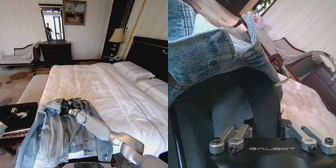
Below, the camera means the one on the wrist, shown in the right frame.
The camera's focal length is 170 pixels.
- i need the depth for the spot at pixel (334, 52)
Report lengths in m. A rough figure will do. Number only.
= 3.2
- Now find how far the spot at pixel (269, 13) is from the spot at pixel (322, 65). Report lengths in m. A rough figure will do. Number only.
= 2.2
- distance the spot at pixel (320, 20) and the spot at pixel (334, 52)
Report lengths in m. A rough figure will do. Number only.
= 0.8
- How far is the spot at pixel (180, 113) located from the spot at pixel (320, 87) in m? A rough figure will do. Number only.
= 2.9
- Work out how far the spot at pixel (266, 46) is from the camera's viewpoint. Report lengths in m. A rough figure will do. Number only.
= 3.2
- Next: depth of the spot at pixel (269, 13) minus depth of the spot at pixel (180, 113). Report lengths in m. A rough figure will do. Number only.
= 4.0
